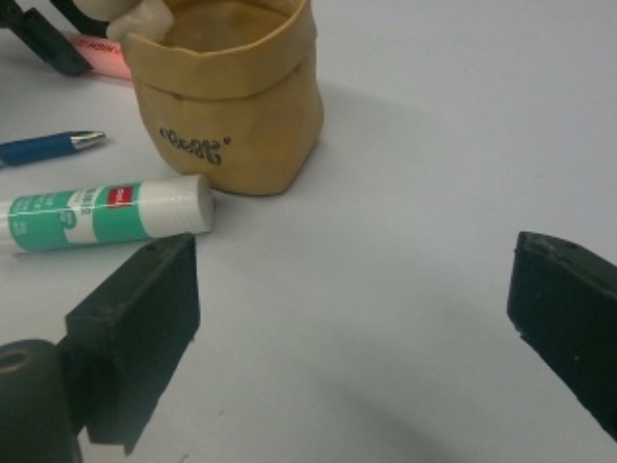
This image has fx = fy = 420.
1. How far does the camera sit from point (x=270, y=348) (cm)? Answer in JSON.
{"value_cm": 15.8}
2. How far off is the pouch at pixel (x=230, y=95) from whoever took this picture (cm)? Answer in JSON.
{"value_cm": 15.0}
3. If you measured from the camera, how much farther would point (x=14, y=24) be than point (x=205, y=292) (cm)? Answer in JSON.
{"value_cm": 6.0}
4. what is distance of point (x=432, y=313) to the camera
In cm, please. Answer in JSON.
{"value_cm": 15.9}
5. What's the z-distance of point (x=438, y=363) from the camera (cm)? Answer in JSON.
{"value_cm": 14.9}
